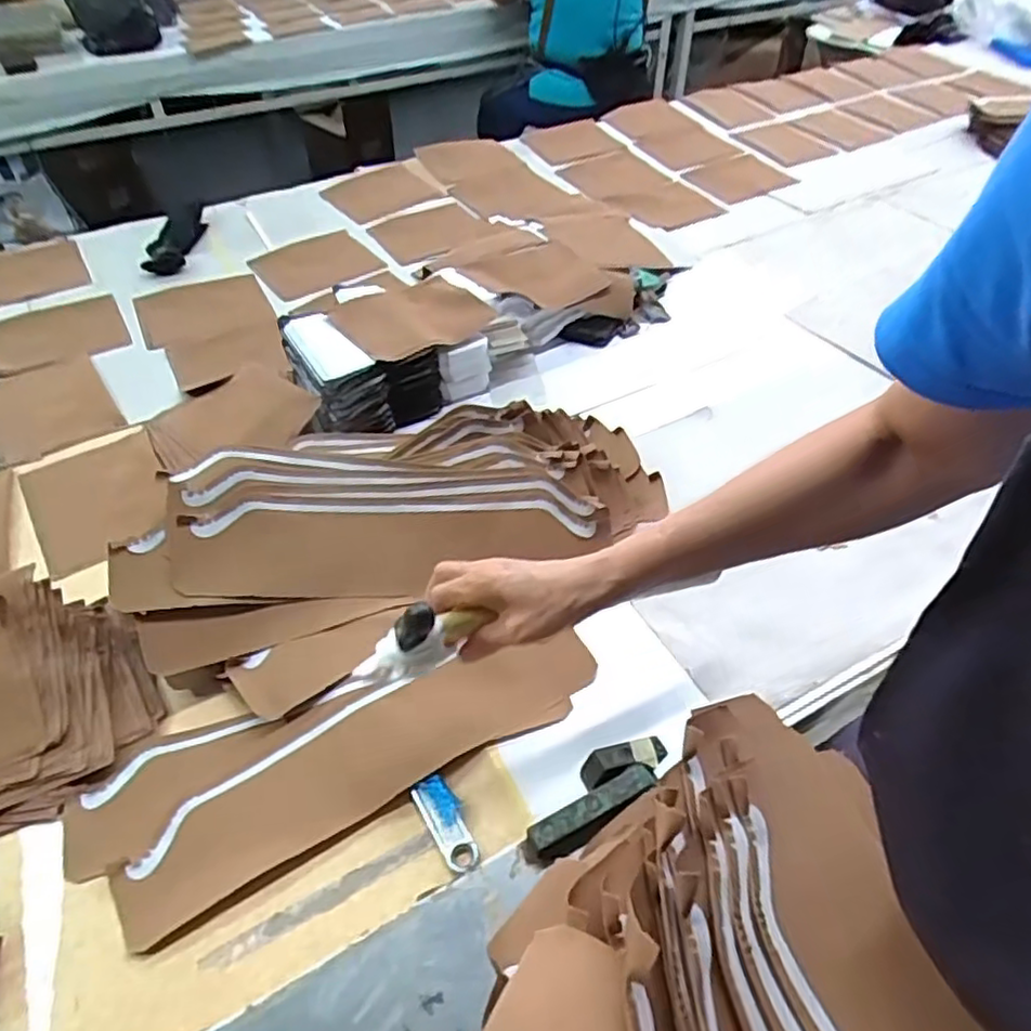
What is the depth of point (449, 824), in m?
0.532
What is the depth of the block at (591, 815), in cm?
42.0
